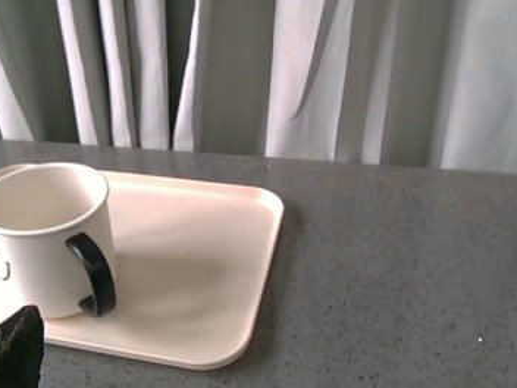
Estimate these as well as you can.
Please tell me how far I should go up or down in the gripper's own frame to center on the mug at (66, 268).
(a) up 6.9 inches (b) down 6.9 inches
(b) down 6.9 inches
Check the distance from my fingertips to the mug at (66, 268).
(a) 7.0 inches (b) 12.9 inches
(b) 12.9 inches
